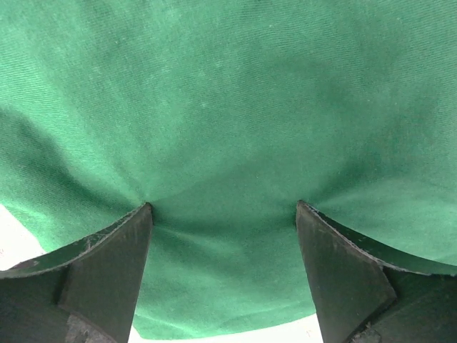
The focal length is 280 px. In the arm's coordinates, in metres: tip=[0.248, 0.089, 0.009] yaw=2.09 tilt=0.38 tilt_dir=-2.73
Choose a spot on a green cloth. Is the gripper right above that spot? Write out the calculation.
Green cloth: at (219, 112)
Going straight down, the gripper lands at: (223, 211)
Gap right in the picture ≈ -0.001 m
Gap up in the picture ≈ 0.055 m
Picture right, in the arm's axes = (cos(yaw), sin(yaw)) = (cos(2.09), sin(2.09)) = (-0.496, 0.868)
Picture up, in the arm's axes = (-sin(yaw), cos(yaw)) = (-0.868, -0.496)
Move = gap right × picture right + gap up × picture up = -0.001 × (-0.496, 0.868) + 0.055 × (-0.868, -0.496) = (-0.047, -0.028) m
Goal = tip + move = (0.248, 0.089) + (-0.047, -0.028) = (0.201, 0.061) m
Length of the move = √((-0.047)² + (-0.028)²) = 0.055 m
Lined up (within 0.02 m)? 0.055 ≥ 0.02, so no
